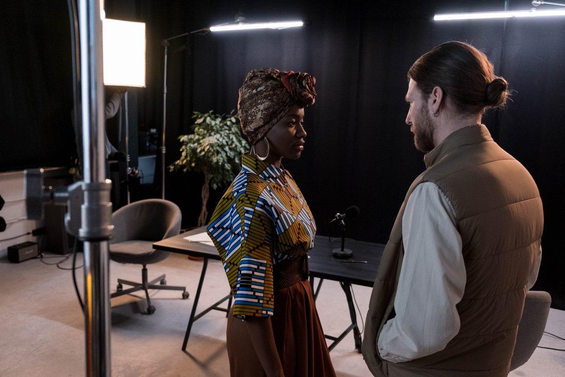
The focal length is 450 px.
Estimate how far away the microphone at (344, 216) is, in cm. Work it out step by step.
Edges: (329, 221), (359, 211)
True size parallel to the image plane ~ 17.4 cm
Apparent size = sqrt((359 - 329)**2 + (221 - 211)**2) = 32 px
Distance from the camera = focal length * true size / apparent size = 450 * 17.4 / 32 = 244.7 cm
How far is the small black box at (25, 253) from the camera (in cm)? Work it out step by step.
Edges: (7, 256), (38, 247)
True size parallel to the image plane ~ 32.7 cm
Apparent size = sqrt((38 - 7)**2 + (256 - 247)**2) = 32 px
Distance from the camera = focal length * true size / apparent size = 450 * 32.7 / 32 = 459.8 cm
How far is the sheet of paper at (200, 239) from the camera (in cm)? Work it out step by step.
Edges: (183, 237), (213, 244)
True size parallel to the image plane ~ 19.5 cm
Apparent size = sqrt((213 - 183)**2 + (244 - 237)**2) = 31 px
Distance from the camera = focal length * true size / apparent size = 450 * 19.5 / 31 = 283.1 cm
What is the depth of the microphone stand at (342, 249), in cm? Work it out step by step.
Edges: (340, 220), (349, 258)
True size parallel to the image plane ~ 22.1 cm
Apparent size = sqrt((349 - 340)**2 + (258 - 220)**2) = 39 px
Distance from the camera = focal length * true size / apparent size = 450 * 22.1 / 39 = 255.0 cm
